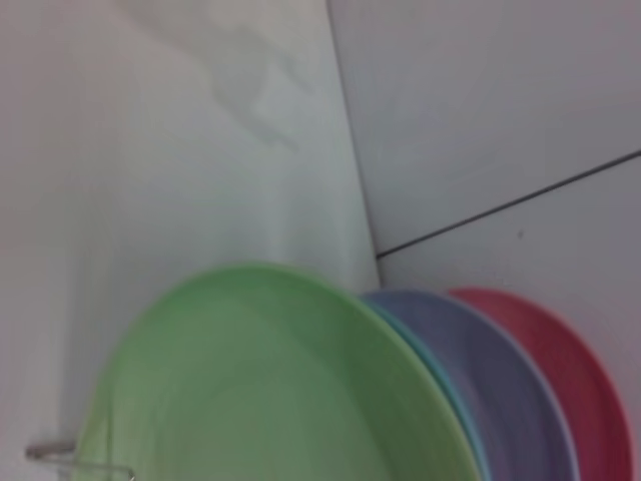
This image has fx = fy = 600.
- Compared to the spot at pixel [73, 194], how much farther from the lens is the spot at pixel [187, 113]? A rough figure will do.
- About 81 mm.
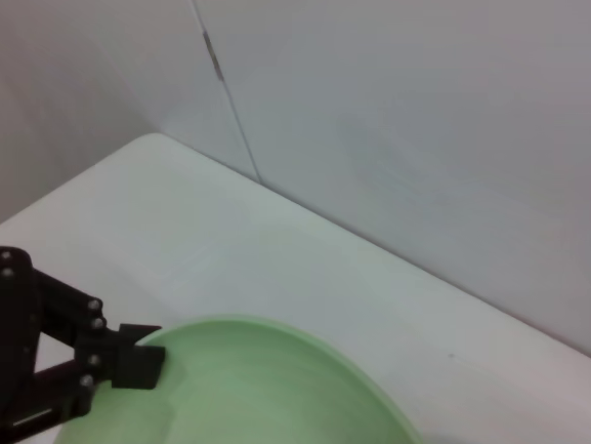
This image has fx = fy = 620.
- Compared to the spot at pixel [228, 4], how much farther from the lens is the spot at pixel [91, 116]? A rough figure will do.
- About 488 mm.
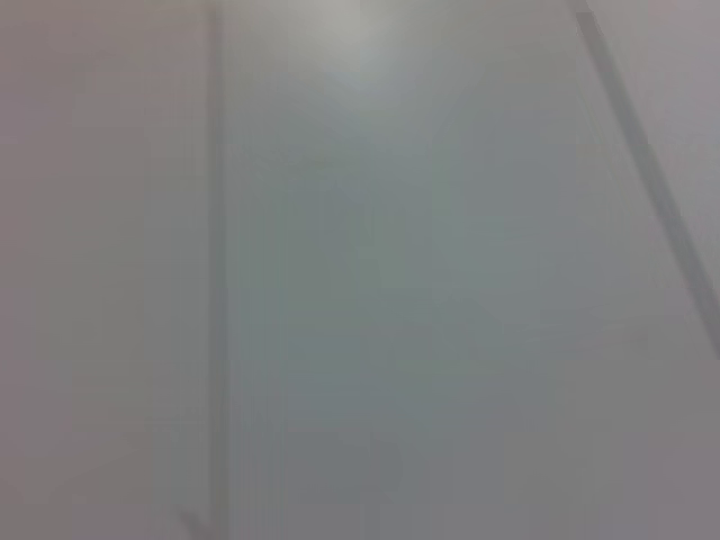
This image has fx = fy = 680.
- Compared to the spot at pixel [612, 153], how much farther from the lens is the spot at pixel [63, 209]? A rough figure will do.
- About 105 mm.
